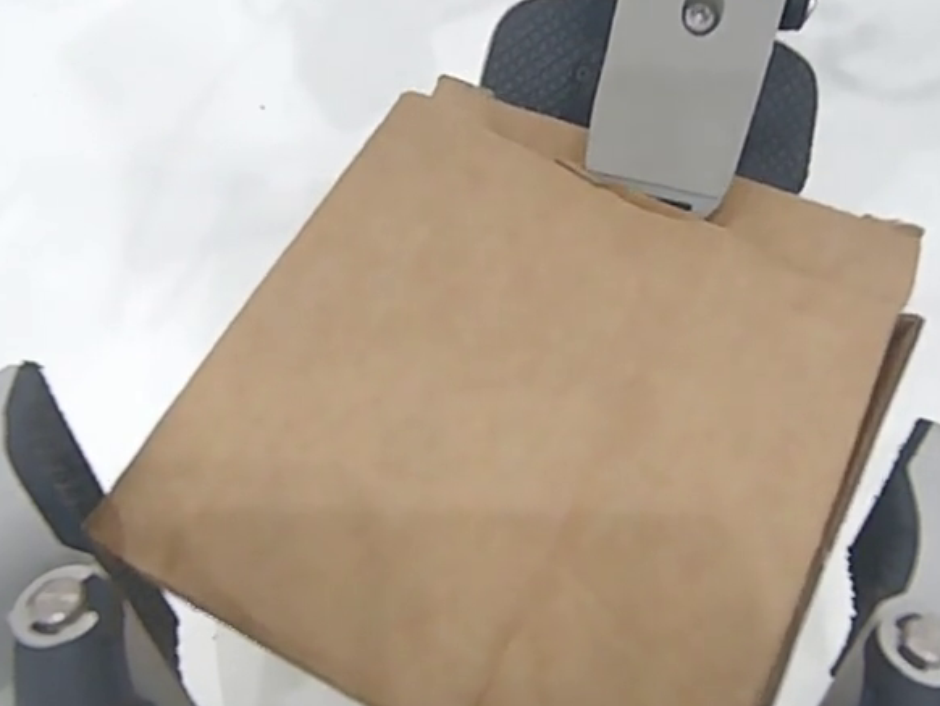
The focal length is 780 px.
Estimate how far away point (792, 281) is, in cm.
10.7
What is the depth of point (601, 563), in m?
0.09
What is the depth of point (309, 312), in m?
0.10
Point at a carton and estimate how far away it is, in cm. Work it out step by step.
Pixel: (535, 482)
Opposite edges: (267, 276), (819, 567)
Apparent size = sqrt((819 - 267)^2 + (567 - 276)^2) = 624 px
Real size: about 8.2 cm
Depth = focal length * real size / apparent size = 780 * 8.2 / 624 = 10.2 cm
